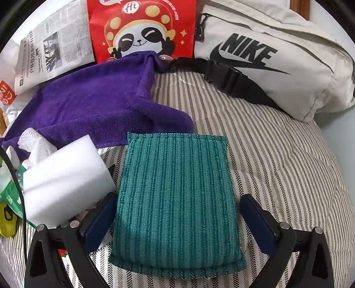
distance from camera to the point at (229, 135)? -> 153 millimeters.
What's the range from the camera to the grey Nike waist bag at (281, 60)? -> 143 millimeters.
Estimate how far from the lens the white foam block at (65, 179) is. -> 77 millimeters.
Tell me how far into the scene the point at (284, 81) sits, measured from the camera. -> 157 millimeters.
